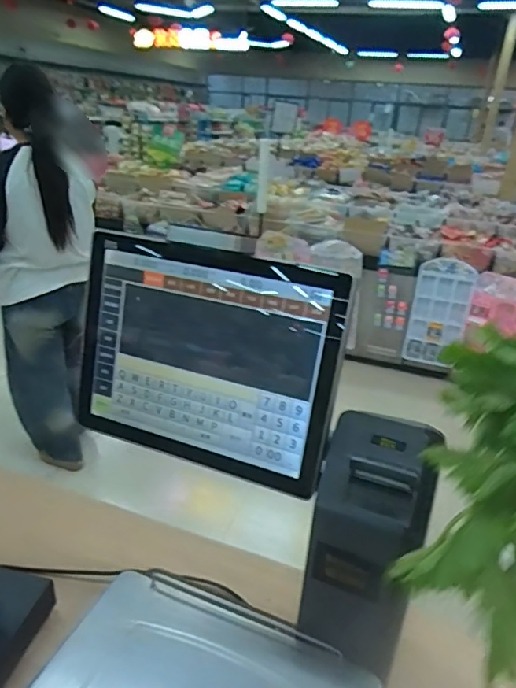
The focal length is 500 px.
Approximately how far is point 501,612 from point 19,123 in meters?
1.96

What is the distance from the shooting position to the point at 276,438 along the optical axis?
0.61 m

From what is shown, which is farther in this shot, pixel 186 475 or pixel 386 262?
pixel 386 262

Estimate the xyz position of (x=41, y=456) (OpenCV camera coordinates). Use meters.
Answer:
(-0.926, 0.483, 2.147)

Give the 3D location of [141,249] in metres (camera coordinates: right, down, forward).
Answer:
(-0.148, -0.121, 0.642)

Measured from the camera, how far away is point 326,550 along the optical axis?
1.893 feet

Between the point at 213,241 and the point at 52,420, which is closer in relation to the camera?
the point at 213,241

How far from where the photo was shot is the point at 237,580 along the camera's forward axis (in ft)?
2.74

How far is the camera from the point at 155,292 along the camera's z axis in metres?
0.64

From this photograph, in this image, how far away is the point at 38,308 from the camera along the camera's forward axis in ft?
6.04

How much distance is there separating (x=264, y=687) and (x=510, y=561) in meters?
0.36

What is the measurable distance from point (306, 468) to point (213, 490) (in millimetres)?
1577

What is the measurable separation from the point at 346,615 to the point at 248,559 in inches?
8.16

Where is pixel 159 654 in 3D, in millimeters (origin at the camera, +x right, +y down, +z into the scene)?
(-119, 373, 604)

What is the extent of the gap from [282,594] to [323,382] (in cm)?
42.9

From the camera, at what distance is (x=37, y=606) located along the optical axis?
0.72 meters

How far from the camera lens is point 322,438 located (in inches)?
23.20

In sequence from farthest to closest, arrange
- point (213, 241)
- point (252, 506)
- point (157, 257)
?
point (252, 506) > point (157, 257) > point (213, 241)

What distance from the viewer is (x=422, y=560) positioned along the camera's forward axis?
0.38m

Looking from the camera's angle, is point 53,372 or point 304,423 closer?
point 304,423

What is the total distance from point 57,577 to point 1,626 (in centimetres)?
13.0

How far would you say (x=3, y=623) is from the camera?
66.2 cm

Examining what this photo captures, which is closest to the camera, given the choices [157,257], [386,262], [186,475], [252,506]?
[157,257]
